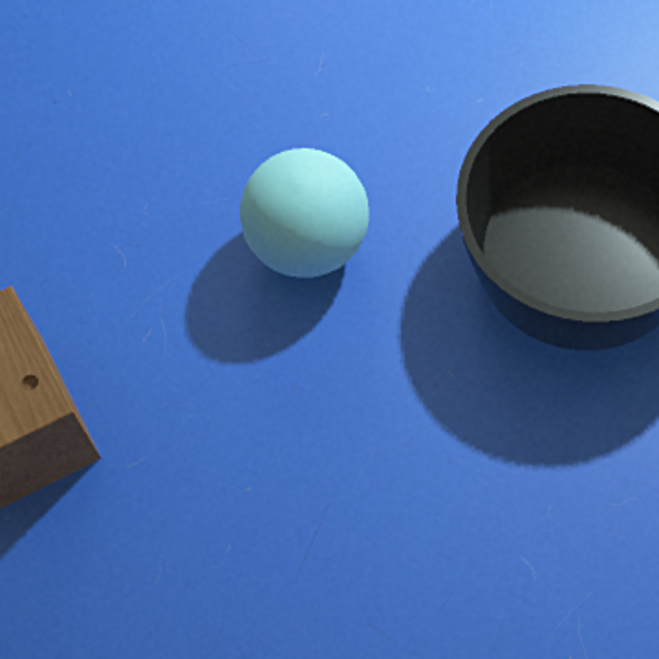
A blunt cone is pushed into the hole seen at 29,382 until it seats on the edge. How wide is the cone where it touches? 0.8 cm
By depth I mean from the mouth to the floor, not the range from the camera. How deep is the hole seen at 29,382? 0.4 cm
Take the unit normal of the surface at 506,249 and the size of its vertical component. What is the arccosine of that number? 0 deg
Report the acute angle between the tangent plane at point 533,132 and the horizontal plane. 80 deg
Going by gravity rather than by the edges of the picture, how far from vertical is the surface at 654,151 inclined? 11 deg
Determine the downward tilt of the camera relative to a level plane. 65 deg
